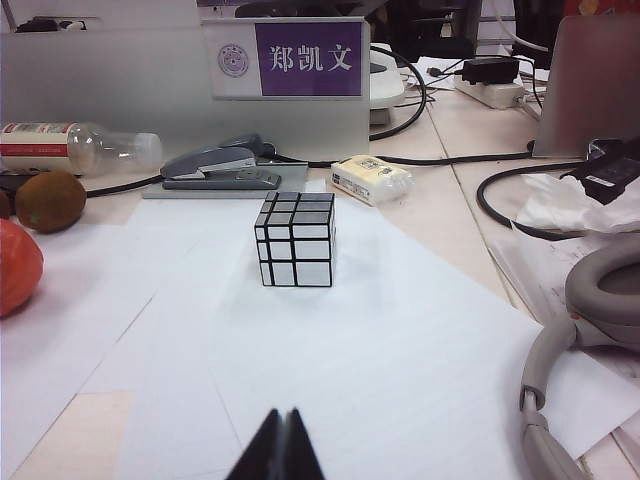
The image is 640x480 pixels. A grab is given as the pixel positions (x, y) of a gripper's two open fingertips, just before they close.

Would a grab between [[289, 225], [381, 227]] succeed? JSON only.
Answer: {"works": false, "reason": "finger_hits_object"}

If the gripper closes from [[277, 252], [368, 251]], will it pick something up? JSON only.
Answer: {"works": false, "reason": "finger_hits_object"}

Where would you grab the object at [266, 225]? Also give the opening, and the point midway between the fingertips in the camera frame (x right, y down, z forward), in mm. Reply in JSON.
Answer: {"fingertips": [[252, 239], [347, 239]], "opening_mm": 80, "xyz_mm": [-22, 1, 375]}

